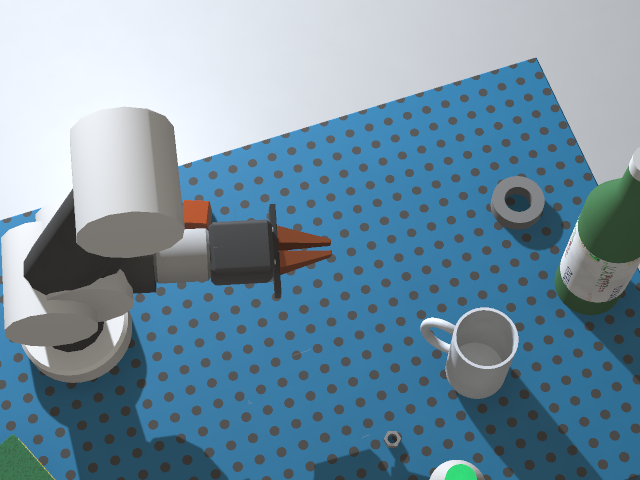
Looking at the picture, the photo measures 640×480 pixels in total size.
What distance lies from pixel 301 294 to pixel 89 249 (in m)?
0.37

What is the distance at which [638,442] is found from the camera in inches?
49.85

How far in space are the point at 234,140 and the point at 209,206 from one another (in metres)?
0.98

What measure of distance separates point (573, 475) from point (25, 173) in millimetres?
1403

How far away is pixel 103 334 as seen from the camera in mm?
1293

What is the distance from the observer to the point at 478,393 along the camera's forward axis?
1.27m

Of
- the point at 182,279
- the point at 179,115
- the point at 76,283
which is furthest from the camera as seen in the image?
the point at 179,115

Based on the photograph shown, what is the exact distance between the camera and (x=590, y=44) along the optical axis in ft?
7.87

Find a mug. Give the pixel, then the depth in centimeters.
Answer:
(480,346), 131.0 centimeters

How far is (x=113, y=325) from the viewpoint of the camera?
1.30 m

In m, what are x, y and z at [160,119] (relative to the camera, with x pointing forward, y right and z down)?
(1.023, -0.138, -0.104)

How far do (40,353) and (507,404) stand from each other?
50.9cm

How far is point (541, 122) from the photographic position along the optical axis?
1.43 meters

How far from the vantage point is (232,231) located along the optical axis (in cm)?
118.6

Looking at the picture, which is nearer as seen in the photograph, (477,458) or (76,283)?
(76,283)

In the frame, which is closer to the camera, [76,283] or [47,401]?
[76,283]

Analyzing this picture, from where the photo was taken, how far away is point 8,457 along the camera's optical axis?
4.058 feet

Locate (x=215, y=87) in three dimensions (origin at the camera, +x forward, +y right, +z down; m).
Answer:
(2.378, -0.210, -0.306)
